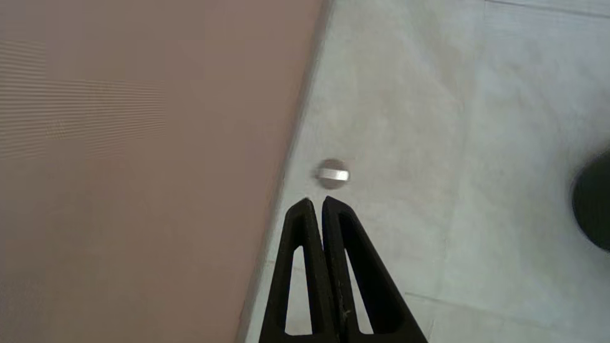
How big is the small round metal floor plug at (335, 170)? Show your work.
Physical size ≈ 6.1 cm
Endpoints: (321, 185), (343, 162)
Size in pixels = √((343 - 321)² + (185 - 162)²) = 32 px
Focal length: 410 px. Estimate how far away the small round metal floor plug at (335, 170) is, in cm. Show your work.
Depth = focal length × physical size / size in pixels = 410 × 6.1 / 32 = 78.2 cm
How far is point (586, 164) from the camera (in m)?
0.69
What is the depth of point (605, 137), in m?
0.73
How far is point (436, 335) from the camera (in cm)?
68.0
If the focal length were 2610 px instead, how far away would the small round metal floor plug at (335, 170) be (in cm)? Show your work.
Depth = focal length × physical size / size in pixels = 2610 × 6.1 / 32 = 497.5 cm
